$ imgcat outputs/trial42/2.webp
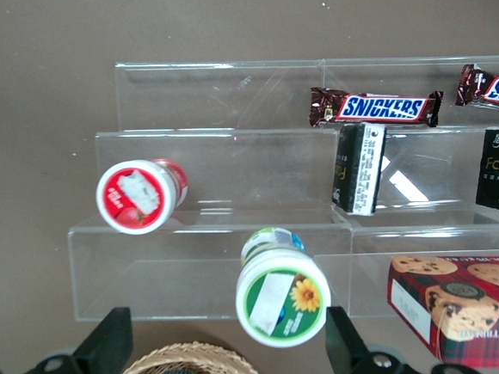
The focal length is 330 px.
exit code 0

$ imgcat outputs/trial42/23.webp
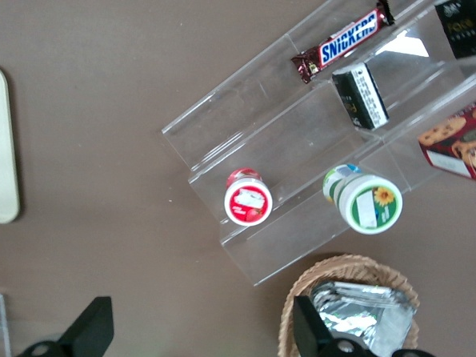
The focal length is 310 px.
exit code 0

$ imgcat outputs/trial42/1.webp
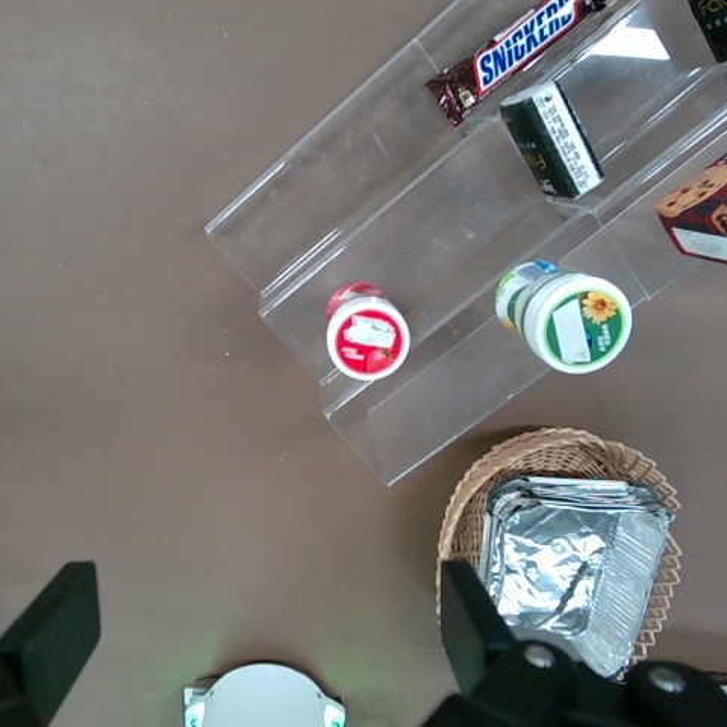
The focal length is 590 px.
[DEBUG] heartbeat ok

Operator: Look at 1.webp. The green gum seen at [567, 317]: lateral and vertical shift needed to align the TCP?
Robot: Go 15.2cm to the right and 5.7cm up.
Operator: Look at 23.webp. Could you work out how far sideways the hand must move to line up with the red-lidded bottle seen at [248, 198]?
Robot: It comes to 3.7cm to the right.
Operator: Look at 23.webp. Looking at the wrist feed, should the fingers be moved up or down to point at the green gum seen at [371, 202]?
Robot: Up, in the image.
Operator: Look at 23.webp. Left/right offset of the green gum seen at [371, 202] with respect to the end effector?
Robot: My estimate is 14.8cm to the right.
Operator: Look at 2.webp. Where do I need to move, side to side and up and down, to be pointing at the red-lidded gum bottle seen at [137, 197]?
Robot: Move 7.3cm to the left and 4.1cm up to align with the red-lidded gum bottle seen at [137, 197].
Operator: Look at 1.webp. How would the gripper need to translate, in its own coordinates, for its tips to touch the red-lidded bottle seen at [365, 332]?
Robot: 4.6cm to the right, 4.4cm up and 24.0cm forward in the hand's frame.
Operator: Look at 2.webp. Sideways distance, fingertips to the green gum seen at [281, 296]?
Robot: Roughly 2.7cm to the right.
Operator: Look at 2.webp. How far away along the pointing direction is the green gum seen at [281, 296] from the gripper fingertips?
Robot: 3.3cm along the approach axis.
